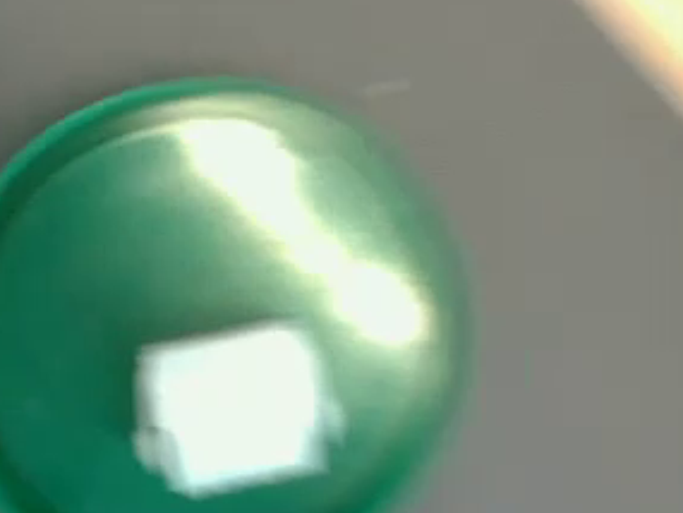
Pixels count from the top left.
Side to side, the width of the white terminal at 238,408 is about 0.034 m.
The scene depth at the white terminal at 238,408 is 0.248 m.
In camera coordinates, the green lid at 185,209 has a depth of 0.250 m.
